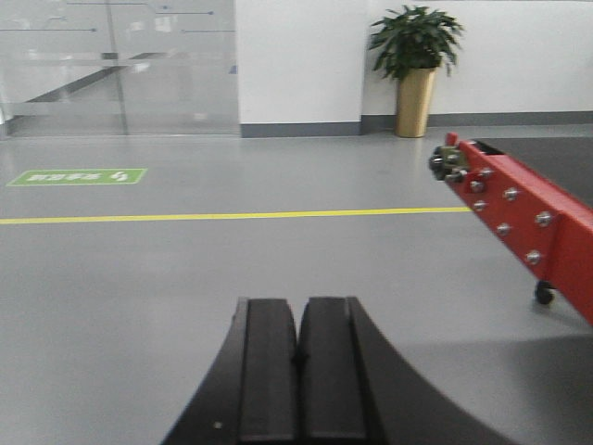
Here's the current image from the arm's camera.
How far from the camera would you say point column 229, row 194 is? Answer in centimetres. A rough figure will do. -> 250
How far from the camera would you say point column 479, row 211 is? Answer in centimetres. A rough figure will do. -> 82
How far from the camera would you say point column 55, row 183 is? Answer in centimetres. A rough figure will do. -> 263
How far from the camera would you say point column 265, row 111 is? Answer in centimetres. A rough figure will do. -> 345
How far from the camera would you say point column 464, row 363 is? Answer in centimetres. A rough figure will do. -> 136
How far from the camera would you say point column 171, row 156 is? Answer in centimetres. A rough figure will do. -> 308
